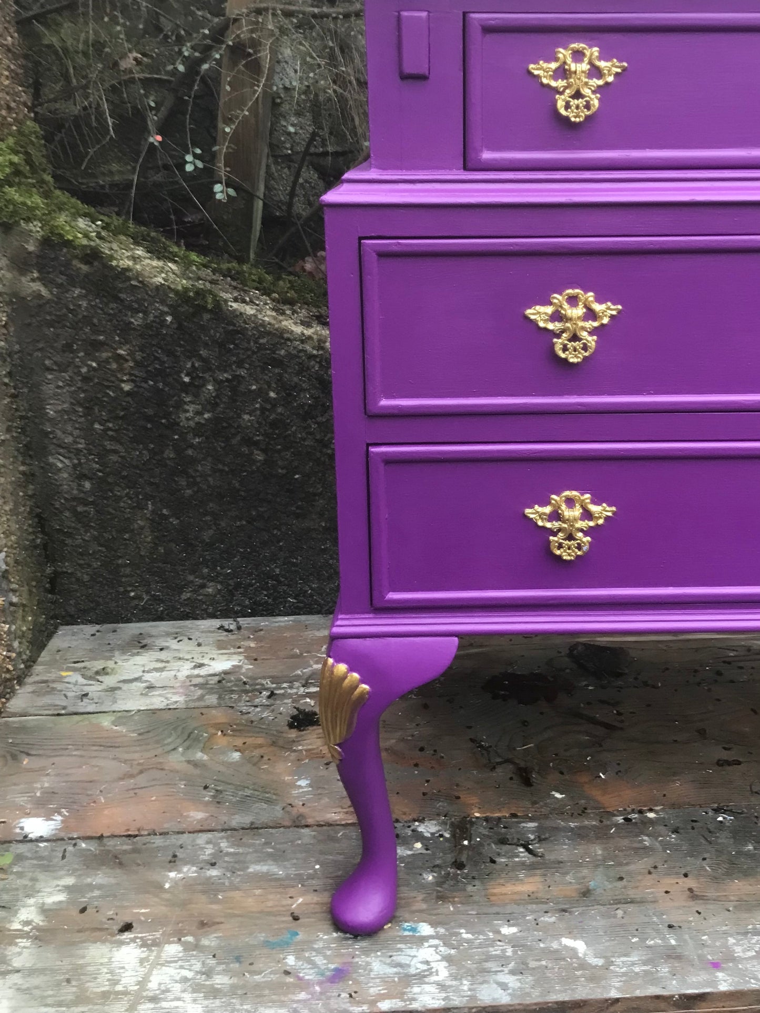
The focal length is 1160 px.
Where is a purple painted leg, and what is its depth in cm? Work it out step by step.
Position in the image: (366, 759)
Opposite edges: (358, 933), (380, 639)
Size in the image = √((380 − 358)² + (933 − 639)²) = 295 px
Real size ≈ 30.2 cm
Distance = focal length × real size ÷ size in the image = 1160 × 30.2 ÷ 295 = 118.8 cm
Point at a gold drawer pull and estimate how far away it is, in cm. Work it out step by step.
Position in the image: (577, 79)
Opposite edges: (548, 87), (626, 64)
Size in the image = √((626 − 548)² + (87 − 64)²) = 81 px
Real size ≈ 7.5 cm
Distance = focal length × real size ÷ size in the image = 1160 × 7.5 ÷ 81 = 107.4 cm
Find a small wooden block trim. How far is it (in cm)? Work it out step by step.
Position in the image: (414, 43)
Opposite edges: (414, 10), (414, 76)
Size in the image = 76 − 10 = 66 px
Real size ≈ 6.0 cm
Distance = focal length × real size ÷ size in the image = 1160 × 6.0 ÷ 66 = 105.5 cm
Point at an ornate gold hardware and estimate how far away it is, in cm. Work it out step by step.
Position in the image: (338, 703)
Opposite edges: (335, 762), (342, 665)
Size in the image = √((342 − 335)² + (762 − 665)²) = 97 px
Real size ≈ 9.9 cm
Distance = focal length × real size ÷ size in the image = 1160 × 9.9 ÷ 97 = 118.4 cm
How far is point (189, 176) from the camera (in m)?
1.794
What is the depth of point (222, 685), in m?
1.659
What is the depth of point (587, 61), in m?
1.069
